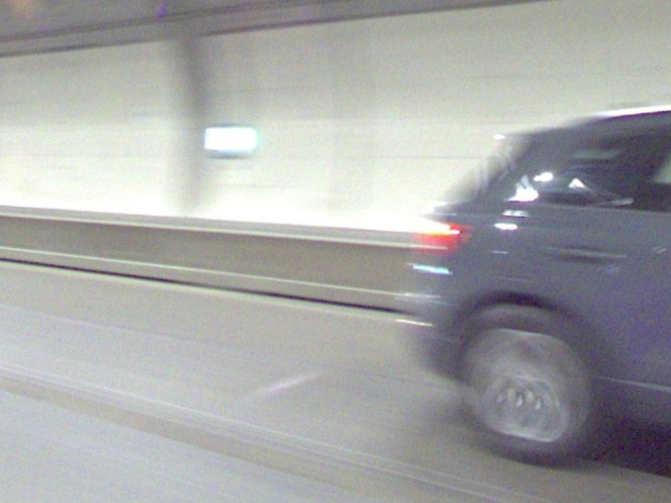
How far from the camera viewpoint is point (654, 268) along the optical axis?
13.6 feet

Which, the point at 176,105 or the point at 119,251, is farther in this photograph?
the point at 176,105

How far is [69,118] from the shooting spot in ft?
63.2

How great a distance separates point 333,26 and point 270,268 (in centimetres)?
620

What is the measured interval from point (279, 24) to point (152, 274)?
6102mm

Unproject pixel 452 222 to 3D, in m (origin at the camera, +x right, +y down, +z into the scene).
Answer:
(0.56, -0.14, 4.81)

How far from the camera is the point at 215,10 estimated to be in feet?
51.9

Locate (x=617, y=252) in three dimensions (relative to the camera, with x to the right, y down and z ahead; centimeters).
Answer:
(116, 0, 421)

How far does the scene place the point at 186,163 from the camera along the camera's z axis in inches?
671

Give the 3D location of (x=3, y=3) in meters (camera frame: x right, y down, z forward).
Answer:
(-6.43, -4.66, 19.05)

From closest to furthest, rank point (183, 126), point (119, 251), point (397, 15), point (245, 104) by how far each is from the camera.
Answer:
point (119, 251)
point (397, 15)
point (245, 104)
point (183, 126)

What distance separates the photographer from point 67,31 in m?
18.4

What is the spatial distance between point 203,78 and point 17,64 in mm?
5308

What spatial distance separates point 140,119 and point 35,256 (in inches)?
263

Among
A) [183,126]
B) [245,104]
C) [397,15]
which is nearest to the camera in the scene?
[397,15]

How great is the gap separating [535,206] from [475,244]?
95 cm

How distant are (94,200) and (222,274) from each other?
9624 mm

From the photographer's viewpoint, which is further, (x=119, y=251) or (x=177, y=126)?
(x=177, y=126)

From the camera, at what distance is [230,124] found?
16.4 meters

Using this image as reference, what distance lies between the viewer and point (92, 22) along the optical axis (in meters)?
17.8

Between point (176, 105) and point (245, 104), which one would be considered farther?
point (176, 105)

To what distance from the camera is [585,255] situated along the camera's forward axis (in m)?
4.30

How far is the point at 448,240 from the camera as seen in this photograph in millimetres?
4705
